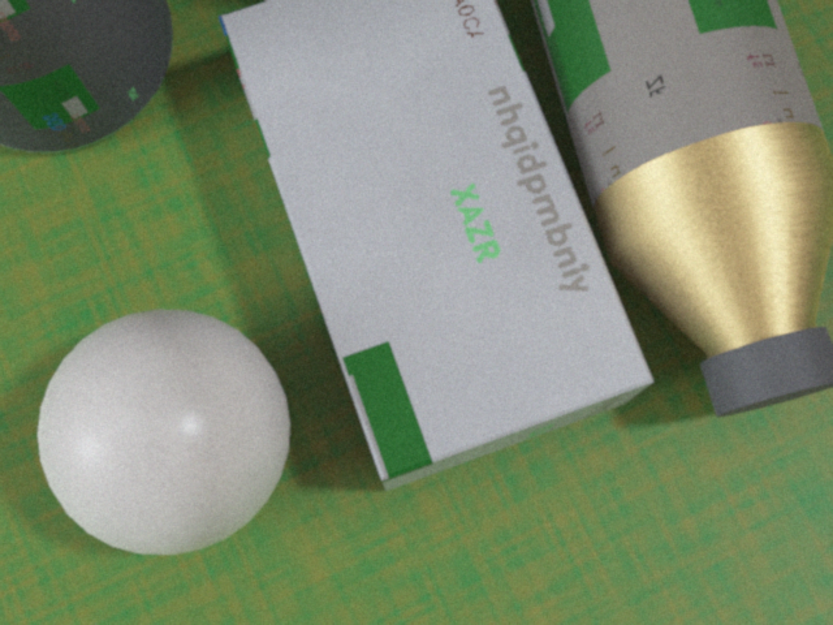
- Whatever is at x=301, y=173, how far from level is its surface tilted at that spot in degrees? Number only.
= 0
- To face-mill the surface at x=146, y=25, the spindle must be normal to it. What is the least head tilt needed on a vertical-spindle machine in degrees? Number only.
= 90
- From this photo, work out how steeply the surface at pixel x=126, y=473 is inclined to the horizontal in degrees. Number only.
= 23
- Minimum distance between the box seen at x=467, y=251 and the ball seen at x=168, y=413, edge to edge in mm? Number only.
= 15
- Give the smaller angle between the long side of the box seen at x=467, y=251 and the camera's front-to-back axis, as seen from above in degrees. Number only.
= 20
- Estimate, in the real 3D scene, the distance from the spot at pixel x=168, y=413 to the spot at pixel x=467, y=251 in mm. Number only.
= 78
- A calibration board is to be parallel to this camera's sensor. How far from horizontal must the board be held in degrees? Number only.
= 13
